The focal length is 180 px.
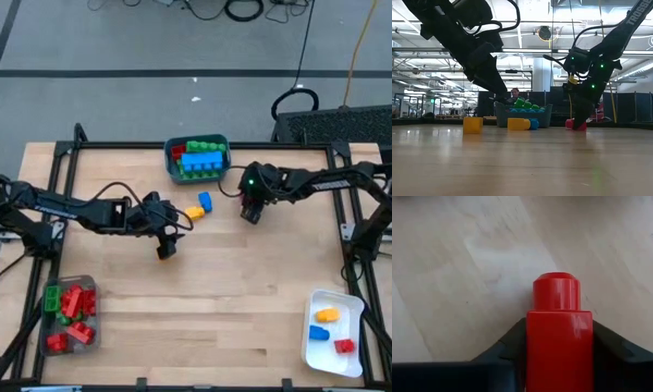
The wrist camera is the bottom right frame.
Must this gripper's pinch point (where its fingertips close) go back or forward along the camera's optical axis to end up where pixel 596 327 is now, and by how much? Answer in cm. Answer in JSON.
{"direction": "back", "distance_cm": 2.1}

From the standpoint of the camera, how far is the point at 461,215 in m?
0.117

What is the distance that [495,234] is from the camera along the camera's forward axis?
11.7 cm

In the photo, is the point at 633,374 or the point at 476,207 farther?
the point at 476,207

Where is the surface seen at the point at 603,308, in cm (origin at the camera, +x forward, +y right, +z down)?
(11.5, 5.5, 0.9)

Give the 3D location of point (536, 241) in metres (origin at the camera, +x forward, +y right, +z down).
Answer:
(0.118, 0.010, -0.035)

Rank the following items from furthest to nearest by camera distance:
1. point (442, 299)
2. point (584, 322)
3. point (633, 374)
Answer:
point (442, 299)
point (584, 322)
point (633, 374)

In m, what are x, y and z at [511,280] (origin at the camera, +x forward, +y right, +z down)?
(0.114, -0.007, -0.008)

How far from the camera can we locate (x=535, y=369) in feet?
0.257

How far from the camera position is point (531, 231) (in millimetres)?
119

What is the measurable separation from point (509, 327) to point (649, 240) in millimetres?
121

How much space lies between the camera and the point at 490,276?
0.114 metres

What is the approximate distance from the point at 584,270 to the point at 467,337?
8.7 centimetres

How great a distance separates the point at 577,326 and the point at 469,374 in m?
0.055

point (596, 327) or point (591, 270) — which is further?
point (591, 270)

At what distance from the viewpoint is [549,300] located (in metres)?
0.087

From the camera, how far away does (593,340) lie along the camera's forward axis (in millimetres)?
80

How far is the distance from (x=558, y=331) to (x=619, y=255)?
8.1 cm

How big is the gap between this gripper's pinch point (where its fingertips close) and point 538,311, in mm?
30

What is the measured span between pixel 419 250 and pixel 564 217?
0.316ft

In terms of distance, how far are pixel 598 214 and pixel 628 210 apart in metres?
0.025

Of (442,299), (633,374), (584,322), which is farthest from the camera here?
(442,299)

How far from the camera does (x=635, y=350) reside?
0.062 meters

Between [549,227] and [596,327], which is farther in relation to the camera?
[549,227]

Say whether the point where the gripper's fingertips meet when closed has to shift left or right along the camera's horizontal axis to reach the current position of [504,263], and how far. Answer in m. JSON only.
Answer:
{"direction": "left", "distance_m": 0.031}

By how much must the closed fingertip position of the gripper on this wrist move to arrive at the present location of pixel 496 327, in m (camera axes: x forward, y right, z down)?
(0.002, -0.036, 0.001)

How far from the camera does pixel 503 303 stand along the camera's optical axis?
4.41 inches
